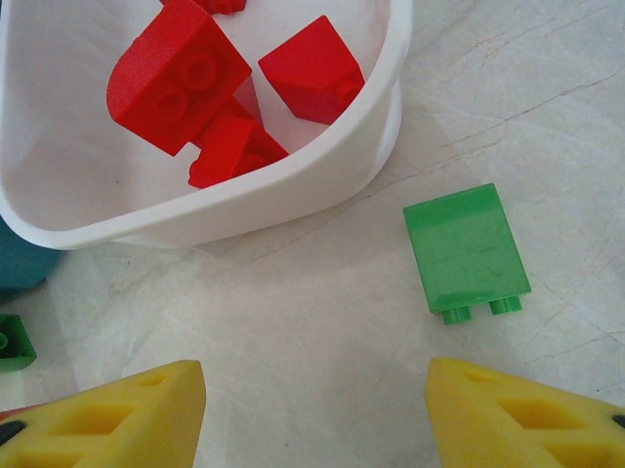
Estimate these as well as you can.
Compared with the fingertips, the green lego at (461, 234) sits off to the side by 5 cm right.
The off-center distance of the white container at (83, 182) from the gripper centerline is 11 cm left.
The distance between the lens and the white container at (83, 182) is 18 cm.
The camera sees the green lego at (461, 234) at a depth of 13 cm.
